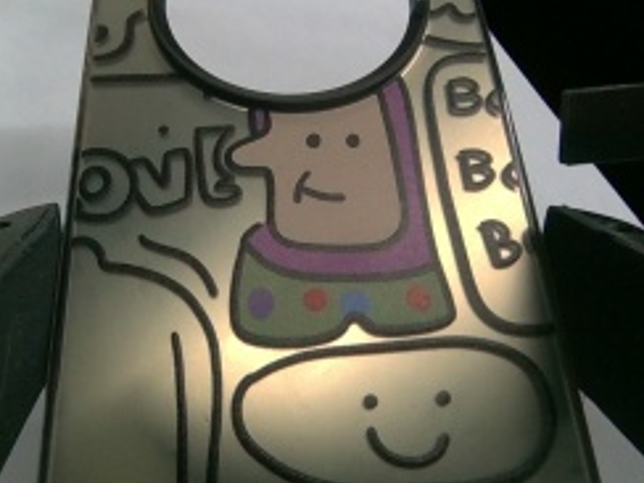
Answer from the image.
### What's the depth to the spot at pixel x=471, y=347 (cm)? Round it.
9 centimetres

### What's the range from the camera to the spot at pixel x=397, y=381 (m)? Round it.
0.08 metres

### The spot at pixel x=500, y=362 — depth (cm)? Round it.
9 centimetres

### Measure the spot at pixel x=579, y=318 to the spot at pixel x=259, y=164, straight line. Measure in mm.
54 millimetres

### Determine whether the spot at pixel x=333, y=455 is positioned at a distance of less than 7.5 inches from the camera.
Yes

